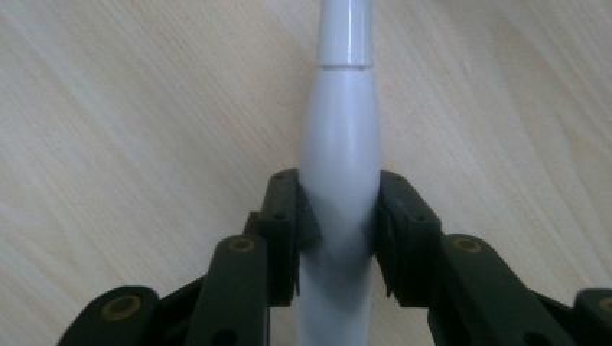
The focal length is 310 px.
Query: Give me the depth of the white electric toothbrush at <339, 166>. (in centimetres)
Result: Approximately 8.7 cm.
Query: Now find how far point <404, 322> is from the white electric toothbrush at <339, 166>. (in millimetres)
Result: Approximately 92 mm.
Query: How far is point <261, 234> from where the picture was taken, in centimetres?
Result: Approximately 7.4 cm.
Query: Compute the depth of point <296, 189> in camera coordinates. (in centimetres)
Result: Approximately 9.4 cm.
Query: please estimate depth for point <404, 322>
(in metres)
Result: Approximately 0.139 m.
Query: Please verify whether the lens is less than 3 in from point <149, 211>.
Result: No.
